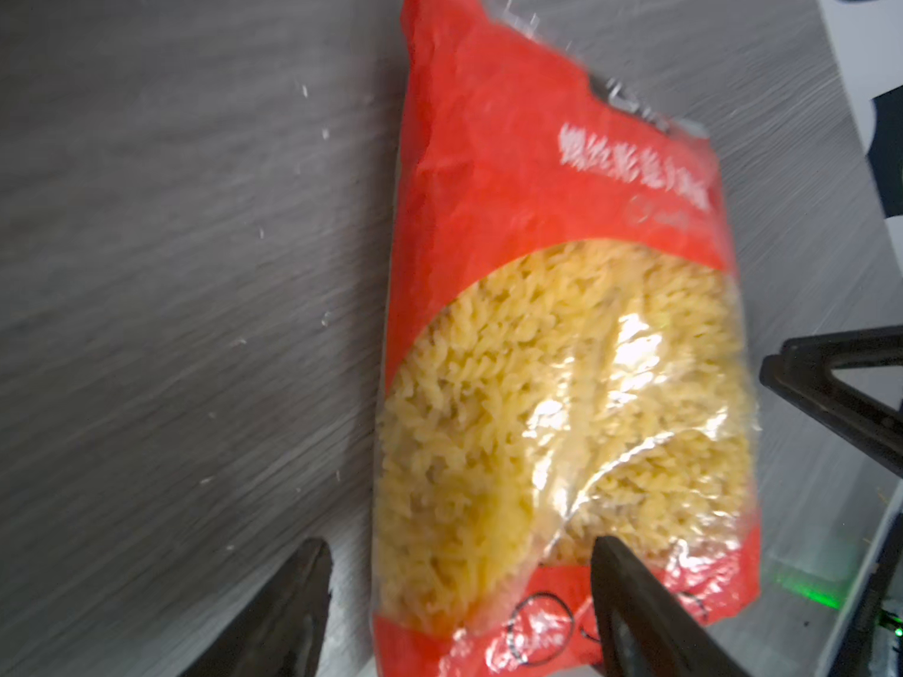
Input: Along the hand's up/down axis, how far is the bag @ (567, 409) from the gripper's pointing line?
Output: Just 2.2 cm up.
Input: How far must the arm move sideways so the gripper is aligned with the bag?
Output: 3.1 cm right or so.
Input: How far does the hand have to reach forward to get level with the bag?
Output: It's 2.7 cm.
